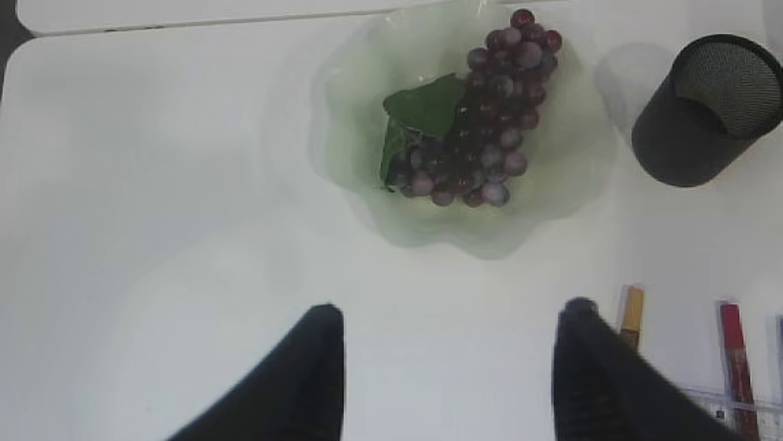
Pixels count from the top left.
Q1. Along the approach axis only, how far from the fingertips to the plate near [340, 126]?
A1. About 39.8 cm

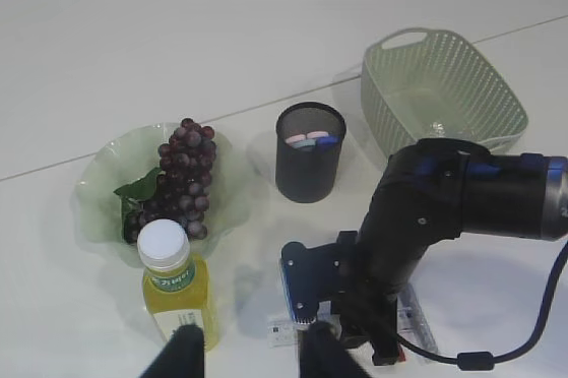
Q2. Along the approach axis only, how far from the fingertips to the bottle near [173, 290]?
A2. About 28.3 cm

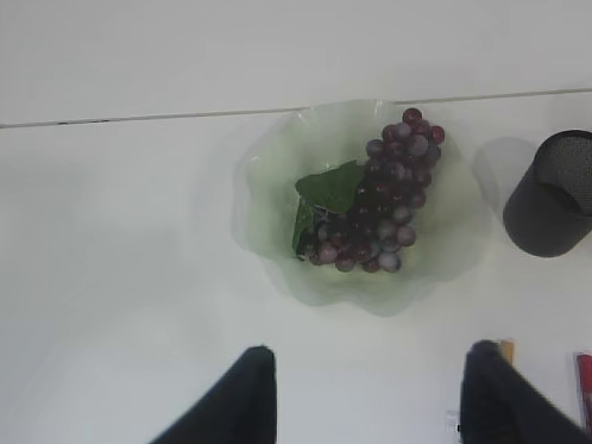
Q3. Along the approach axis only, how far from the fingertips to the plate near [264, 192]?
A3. About 42.0 cm

